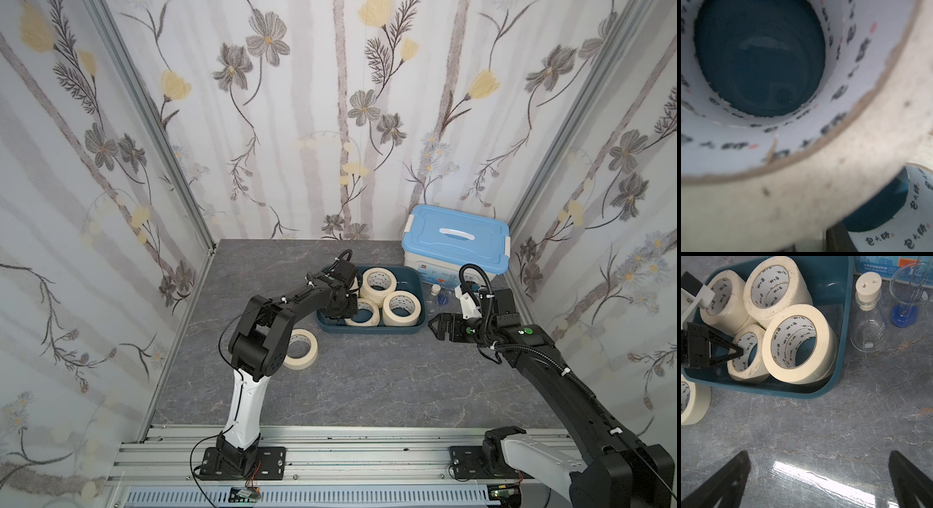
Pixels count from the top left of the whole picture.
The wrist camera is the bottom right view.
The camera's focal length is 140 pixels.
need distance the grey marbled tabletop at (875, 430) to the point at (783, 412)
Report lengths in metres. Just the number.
0.172
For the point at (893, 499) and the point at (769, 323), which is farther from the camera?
point at (769, 323)
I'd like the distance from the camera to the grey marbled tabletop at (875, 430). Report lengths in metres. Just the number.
0.222
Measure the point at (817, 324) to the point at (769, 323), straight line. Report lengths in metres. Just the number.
0.101
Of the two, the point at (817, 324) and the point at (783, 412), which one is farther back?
point at (783, 412)
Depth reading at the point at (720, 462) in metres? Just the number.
0.339
